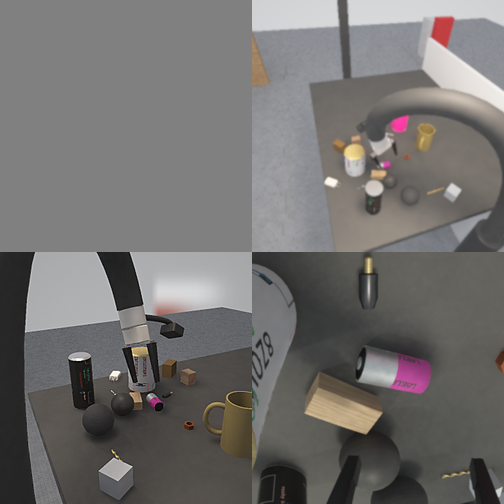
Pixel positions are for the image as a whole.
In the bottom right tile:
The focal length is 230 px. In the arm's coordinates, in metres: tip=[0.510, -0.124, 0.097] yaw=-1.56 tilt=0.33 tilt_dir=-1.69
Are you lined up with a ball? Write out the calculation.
Ball: at (373, 458)
Spot straight below the gripper: (388, 392)
Gap right in the picture ≈ -0.024 m
Gap up in the picture ≈ -0.029 m
Picture right, in the arm's axes = (cos(yaw), sin(yaw)) = (cos(-1.56), sin(-1.56)) = (0.011, -1.000)
Picture up, in the arm's axes = (-sin(yaw), cos(yaw)) = (1.000, 0.011)
Move = gap right · picture right + gap up · picture up = -0.024 · (0.011, -1.000) + (-0.029) · (1.000, 0.011) = (-0.029, 0.024) m
New position = tip + move = (0.510, -0.124) + (-0.029, 0.024) = (0.481, -0.100) m
Length of the move = √((-0.029)² + 0.024²) = 0.038 m
Lined up (within 0.02 m)? 0.038 ≥ 0.02, so no
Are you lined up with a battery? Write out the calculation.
Battery: at (392, 370)
Spot straight below the gripper: (388, 392)
Gap right in the picture ≈ -0.001 m
Gap up in the picture ≈ 0.036 m
Picture right, in the arm's axes = (cos(yaw), sin(yaw)) = (cos(-1.56), sin(-1.56)) = (0.011, -1.000)
Picture up, in the arm's axes = (-sin(yaw), cos(yaw)) = (1.000, 0.011)
Move = gap right · picture right + gap up · picture up = -0.001 · (0.011, -1.000) + 0.036 · (1.000, 0.011) = (0.036, 0.001) m
New position = tip + move = (0.510, -0.124) + (0.036, 0.001) = (0.546, -0.123) m
Length of the move = √(0.036² + 0.001²) = 0.036 m
Lined up (within 0.02 m)? 0.036 ≥ 0.02, so no
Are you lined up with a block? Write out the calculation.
Block: at (342, 404)
Spot straight below the gripper: (388, 392)
Gap right in the picture ≈ -0.038 m
Gap up in the picture ≈ 0.012 m (as if seen from straight overhead; perspective puts the point's pixel below the landing spot)
Picture right, in the arm's axes = (cos(yaw), sin(yaw)) = (cos(-1.56), sin(-1.56)) = (0.011, -1.000)
Picture up, in the arm's axes = (-sin(yaw), cos(yaw)) = (1.000, 0.011)
Move = gap right · picture right + gap up · picture up = -0.038 · (0.011, -1.000) + 0.012 · (1.000, 0.011) = (0.012, 0.038) m
New position = tip + move = (0.510, -0.124) + (0.012, 0.038) = (0.522, -0.086) m
Length of the move = √(0.012² + 0.038²) = 0.040 m
Lined up (within 0.02 m)? 0.040 ≥ 0.02, so no
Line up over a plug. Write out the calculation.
Plug: at (368, 285)
Spot straight below the gripper: (388, 392)
Gap right in the picture ≈ -0.011 m
Gap up in the picture ≈ 0.091 m
Picture right, in the arm's axes = (cos(yaw), sin(yaw)) = (cos(-1.56), sin(-1.56)) = (0.011, -1.000)
Picture up, in the arm's axes = (-sin(yaw), cos(yaw)) = (1.000, 0.011)
Move = gap right · picture right + gap up · picture up = -0.011 · (0.011, -1.000) + 0.091 · (1.000, 0.011) = (0.091, 0.012) m
New position = tip + move = (0.510, -0.124) + (0.091, 0.012) = (0.601, -0.112) m
Length of the move = √(0.091² + 0.012²) = 0.092 m
Lined up before moving (within 0.02 m)? 0.092 ≥ 0.02, so no
